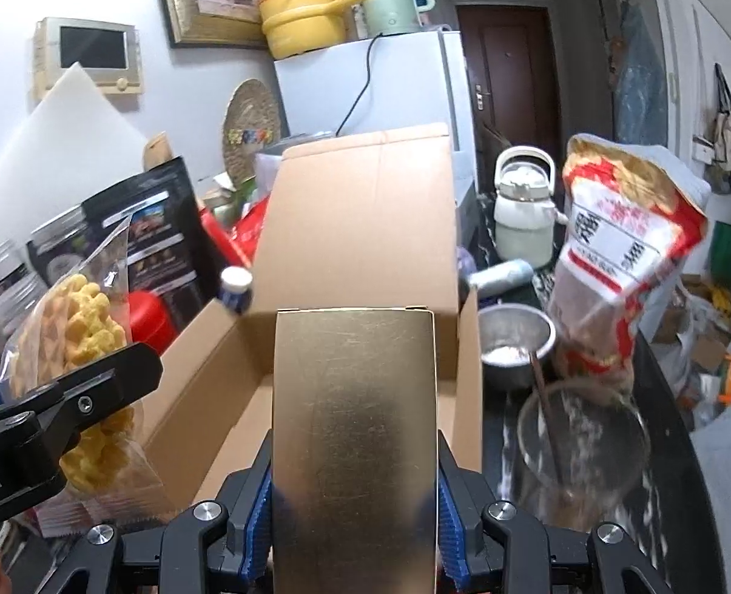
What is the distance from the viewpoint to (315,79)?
893 millimetres

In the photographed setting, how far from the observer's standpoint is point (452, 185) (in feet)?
1.281

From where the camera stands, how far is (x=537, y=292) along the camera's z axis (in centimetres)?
50.7

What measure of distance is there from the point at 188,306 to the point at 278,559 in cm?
39.1

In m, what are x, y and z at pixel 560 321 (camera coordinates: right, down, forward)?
(0.189, 0.020, 0.327)

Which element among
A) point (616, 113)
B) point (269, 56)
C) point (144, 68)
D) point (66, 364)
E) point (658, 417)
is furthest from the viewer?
point (616, 113)

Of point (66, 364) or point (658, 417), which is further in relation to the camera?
point (658, 417)

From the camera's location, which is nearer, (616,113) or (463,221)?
(463,221)

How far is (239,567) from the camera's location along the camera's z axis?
0.056 m

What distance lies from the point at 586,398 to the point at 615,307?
0.097 m

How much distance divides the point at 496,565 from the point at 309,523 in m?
0.048

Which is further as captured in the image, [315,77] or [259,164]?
[315,77]

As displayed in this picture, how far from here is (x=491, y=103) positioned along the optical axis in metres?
3.187

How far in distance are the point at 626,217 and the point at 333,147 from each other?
35.6 cm

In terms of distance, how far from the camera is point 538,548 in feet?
0.189

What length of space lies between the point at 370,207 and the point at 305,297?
0.122 metres

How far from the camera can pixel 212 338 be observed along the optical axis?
1.163 ft

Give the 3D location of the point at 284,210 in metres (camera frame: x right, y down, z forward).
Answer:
(-0.097, -0.107, 0.440)

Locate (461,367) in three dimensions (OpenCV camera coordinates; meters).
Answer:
(0.072, 0.052, 0.270)

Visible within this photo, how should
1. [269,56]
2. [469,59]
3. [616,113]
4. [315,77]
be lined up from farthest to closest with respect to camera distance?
[469,59] → [616,113] → [269,56] → [315,77]

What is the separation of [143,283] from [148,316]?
0.283 ft

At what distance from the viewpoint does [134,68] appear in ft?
1.601

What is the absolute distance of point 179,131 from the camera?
66.5 cm
